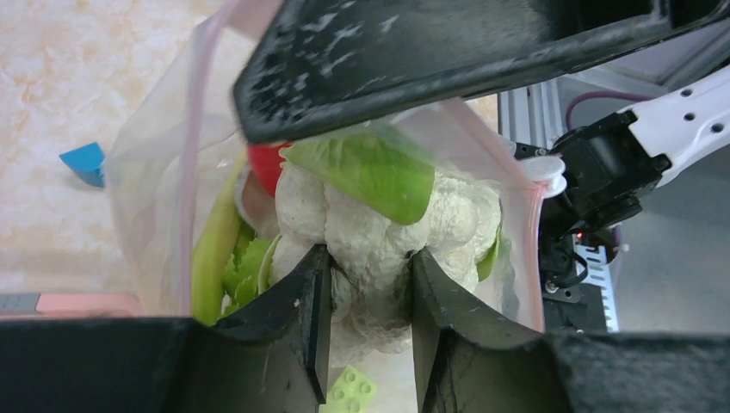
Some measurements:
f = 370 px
- Estimate the distance between the camera and the point at (95, 315). No need to be exact.
- approx. 24 cm
- Need to know the nearer one: the cauliflower located at (345, 224) or the point at (170, 85).
- the cauliflower located at (345, 224)
- How much farther than the point at (290, 68) is the point at (660, 73) from the camera? No need to be exact.
- approx. 52 cm
- How far apart are the point at (349, 172) and the point at (170, 85) in real space, point to point? No need to be exact.
- approx. 36 cm
- What's the z-distance of the point at (31, 21) from the camera? No need to be exact.
- approx. 43 cm
- What distance is the point at (349, 172) from the camera at? No need to be exact.
- approx. 12 cm
- Guess how far the point at (325, 258) is from the lens. No need to be exact.
- approx. 12 cm
